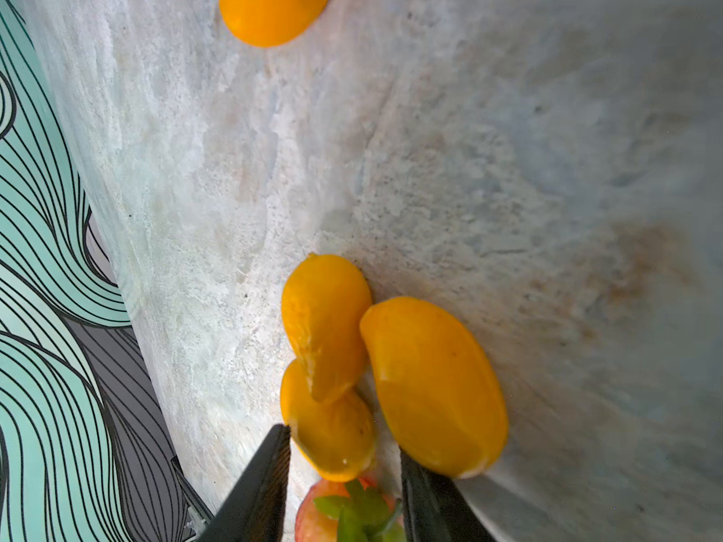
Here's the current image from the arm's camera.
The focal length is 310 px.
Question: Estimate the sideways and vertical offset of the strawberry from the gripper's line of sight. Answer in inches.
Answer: 0.1 inches to the right, 0.6 inches down

